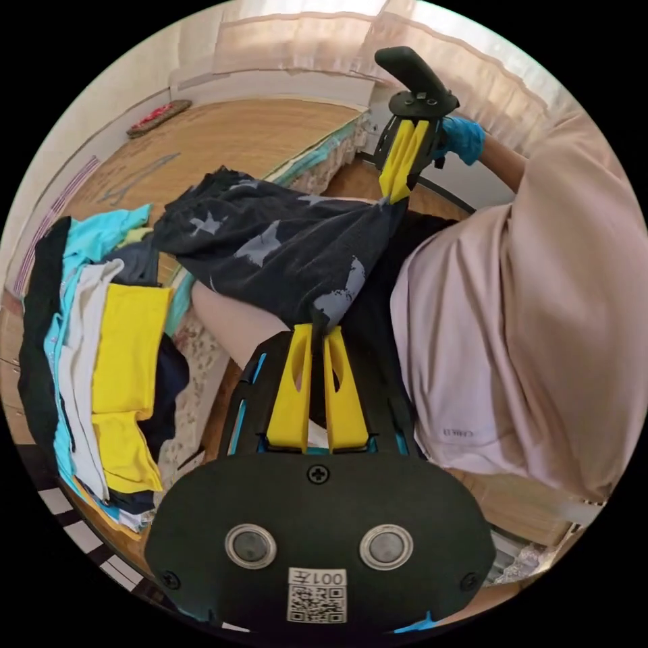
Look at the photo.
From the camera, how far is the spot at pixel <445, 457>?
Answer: Approximately 160 millimeters
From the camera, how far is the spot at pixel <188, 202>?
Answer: Approximately 279 millimeters
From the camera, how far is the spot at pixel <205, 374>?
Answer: Approximately 467 millimeters
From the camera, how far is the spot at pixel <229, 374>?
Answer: Approximately 747 millimeters
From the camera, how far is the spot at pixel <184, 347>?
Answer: Approximately 337 millimeters
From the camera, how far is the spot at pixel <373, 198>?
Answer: Approximately 1102 millimeters
